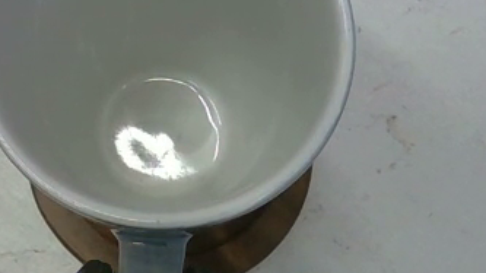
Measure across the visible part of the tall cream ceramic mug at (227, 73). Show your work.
Physical size ≈ 6.5 cm
Edge pixels: (30, 179), (349, 8)
Size in the image = √((349 − 30)² + (179 − 8)²) = 362 px
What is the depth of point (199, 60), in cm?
15.0
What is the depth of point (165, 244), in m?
0.129
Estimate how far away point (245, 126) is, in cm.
14.5
